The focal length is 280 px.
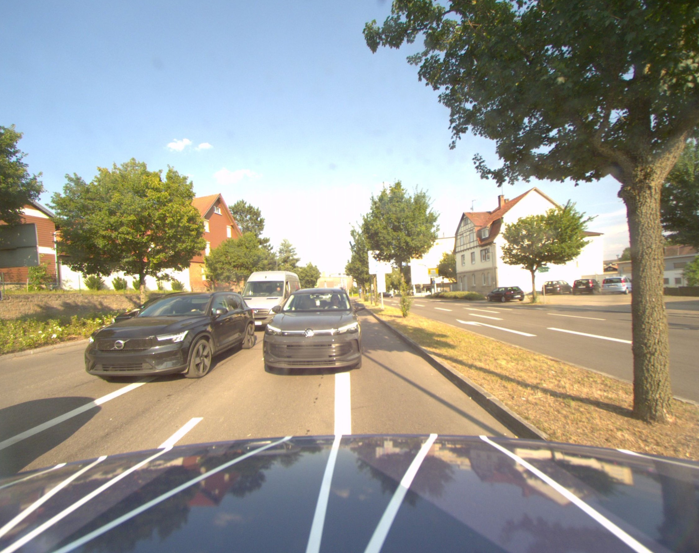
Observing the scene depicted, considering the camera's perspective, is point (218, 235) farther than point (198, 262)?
Yes

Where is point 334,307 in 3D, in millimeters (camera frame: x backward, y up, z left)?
(-6893, -758, 380)

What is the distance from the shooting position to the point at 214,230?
117 ft

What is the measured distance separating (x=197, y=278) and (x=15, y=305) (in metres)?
17.2

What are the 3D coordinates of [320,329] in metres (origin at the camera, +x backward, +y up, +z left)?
(-4.91, -0.94, 0.52)

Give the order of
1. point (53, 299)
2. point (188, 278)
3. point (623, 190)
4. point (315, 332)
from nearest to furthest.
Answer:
point (623, 190) → point (315, 332) → point (53, 299) → point (188, 278)

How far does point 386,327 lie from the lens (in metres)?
11.3

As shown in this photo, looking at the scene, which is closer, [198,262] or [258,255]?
[258,255]

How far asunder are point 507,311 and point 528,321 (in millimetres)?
5974

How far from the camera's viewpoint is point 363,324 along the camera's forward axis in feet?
45.4

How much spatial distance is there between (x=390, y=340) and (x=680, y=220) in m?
14.3

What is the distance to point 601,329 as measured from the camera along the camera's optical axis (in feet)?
34.1

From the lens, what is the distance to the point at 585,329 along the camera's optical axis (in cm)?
1037

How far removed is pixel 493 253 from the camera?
3398 centimetres

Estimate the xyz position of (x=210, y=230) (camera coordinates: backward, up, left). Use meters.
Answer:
(-34.99, 5.76, 17.41)

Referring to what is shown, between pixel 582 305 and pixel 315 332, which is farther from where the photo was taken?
pixel 582 305

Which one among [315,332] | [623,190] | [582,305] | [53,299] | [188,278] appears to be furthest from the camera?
[188,278]

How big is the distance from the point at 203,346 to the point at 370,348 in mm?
4466

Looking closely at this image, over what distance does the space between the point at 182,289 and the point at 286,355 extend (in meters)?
30.3

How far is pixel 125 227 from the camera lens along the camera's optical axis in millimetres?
12935

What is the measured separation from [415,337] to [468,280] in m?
35.2

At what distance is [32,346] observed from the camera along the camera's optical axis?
7.89 meters

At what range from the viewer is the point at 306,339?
460 centimetres
